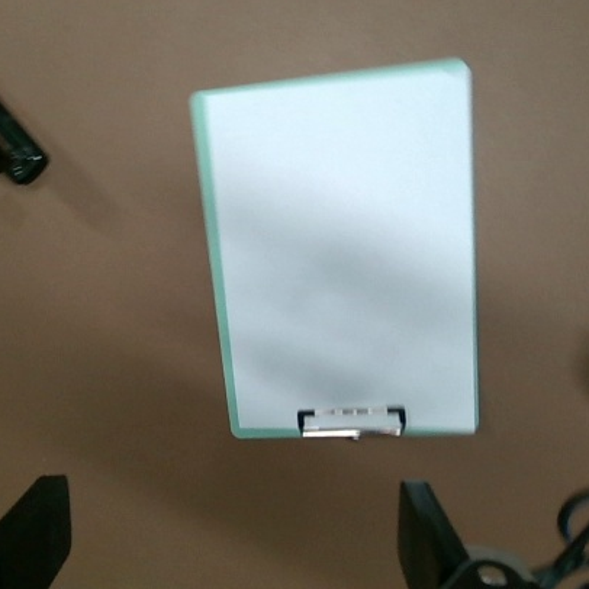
The clipboard near (335,177) is roughly 22 cm across.
